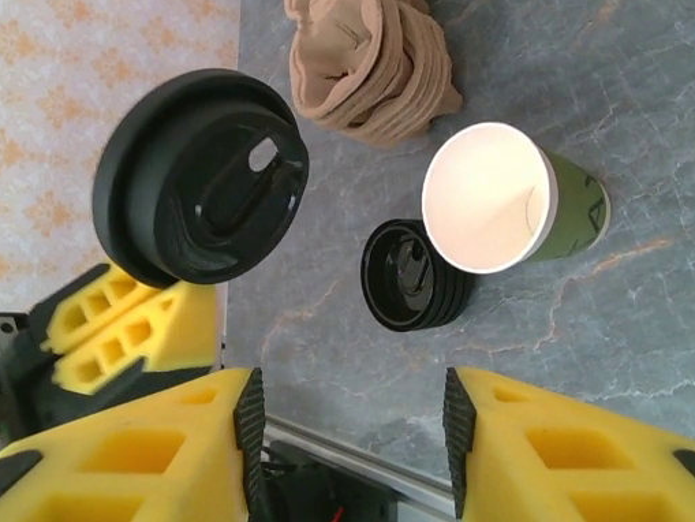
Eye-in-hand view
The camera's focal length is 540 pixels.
Which of the cup or the lid could a straight wire from the camera reach only using the longer length?
The cup
With view-space z negative in front of the camera, would the lid or the cup have a z of smaller magnitude? Answer the lid or the cup.
The lid
If the arm must grab whichever item is horizontally nearer the left edge of the image, which does it take, the cup or the lid?
The lid
Turn the picture a full 360 degrees. Is the cup now to the right or left of the lid?
Right
